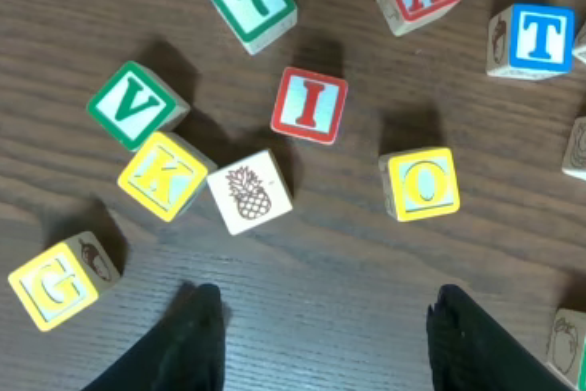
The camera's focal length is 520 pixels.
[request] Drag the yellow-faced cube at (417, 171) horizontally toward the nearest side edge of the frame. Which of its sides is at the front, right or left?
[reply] right
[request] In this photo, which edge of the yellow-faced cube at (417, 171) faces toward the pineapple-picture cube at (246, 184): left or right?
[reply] left
